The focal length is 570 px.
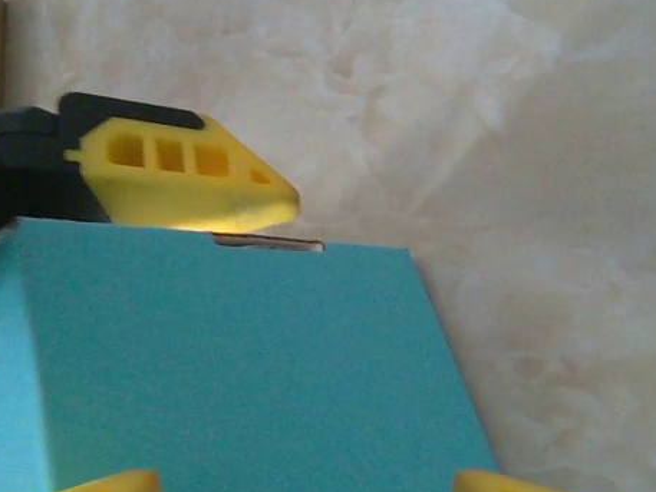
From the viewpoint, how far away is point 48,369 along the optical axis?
0.354 feet

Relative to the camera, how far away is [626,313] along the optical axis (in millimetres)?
165

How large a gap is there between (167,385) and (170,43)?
23.3cm

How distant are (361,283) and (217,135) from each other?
63mm

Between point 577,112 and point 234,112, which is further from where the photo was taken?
point 234,112

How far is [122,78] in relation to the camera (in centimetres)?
32.9

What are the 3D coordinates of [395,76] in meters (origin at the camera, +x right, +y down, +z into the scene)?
(0.025, -0.064, 0.221)

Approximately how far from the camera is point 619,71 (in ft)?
0.58

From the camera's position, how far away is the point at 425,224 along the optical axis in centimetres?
20.6

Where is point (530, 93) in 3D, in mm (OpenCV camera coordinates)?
(66, -49, 190)

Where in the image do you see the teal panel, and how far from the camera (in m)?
(218, 395), 0.135 m

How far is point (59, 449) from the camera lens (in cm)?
10.4

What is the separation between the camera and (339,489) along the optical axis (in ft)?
0.47

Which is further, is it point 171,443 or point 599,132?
point 599,132

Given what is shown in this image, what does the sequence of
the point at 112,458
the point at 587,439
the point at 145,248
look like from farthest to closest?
the point at 587,439, the point at 145,248, the point at 112,458

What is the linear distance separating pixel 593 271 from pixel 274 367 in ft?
0.33

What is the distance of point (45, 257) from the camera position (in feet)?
0.40

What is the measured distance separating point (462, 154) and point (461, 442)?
3.82 inches
